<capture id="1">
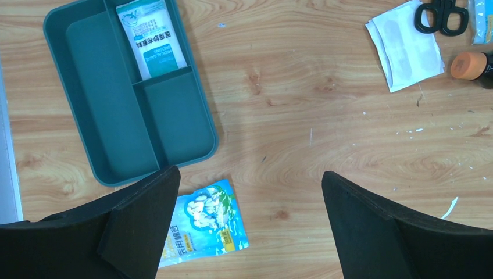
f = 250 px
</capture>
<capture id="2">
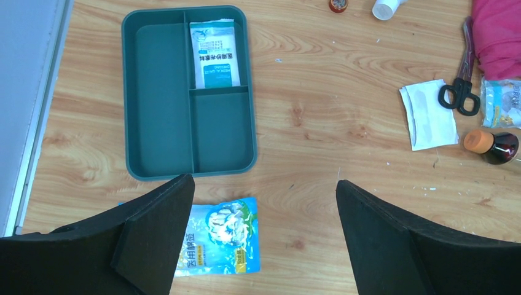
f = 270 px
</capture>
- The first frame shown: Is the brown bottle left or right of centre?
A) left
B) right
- B
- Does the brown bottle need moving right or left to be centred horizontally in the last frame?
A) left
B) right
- A
